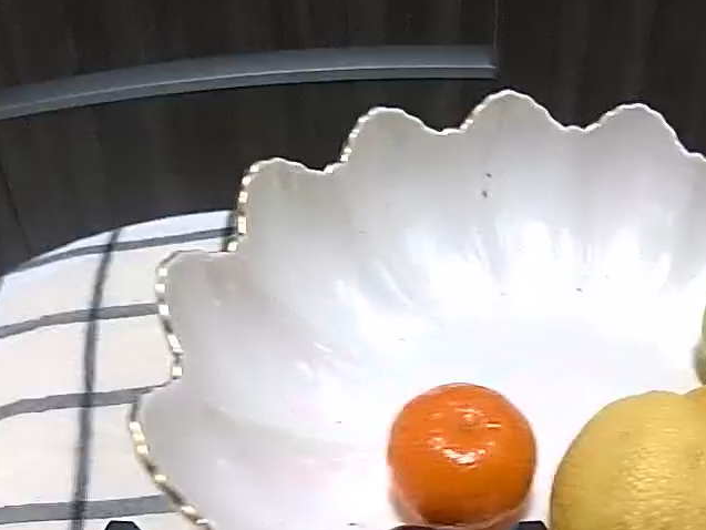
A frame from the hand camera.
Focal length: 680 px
A person stands in front of the camera, facing it. Which of their hands, right or left, is farther from the lemon?
(1) left
(2) right
(2) right
In a list sorted by decreasing x-coordinate, would an object exactly at the image centre come after or before the white scalloped bowl @ <544, 263>?
(1) after
(2) before
(1) after
Is the strip of image to the left of the white scalloped bowl @ <544, 263> narrower than the strip to its right?
(1) yes
(2) no
(2) no
If the tangerine @ <458, 444> is struck on the side facing toward the lemon, which way does it get knocked from the camera's view, left or right?
(1) right
(2) left
(2) left
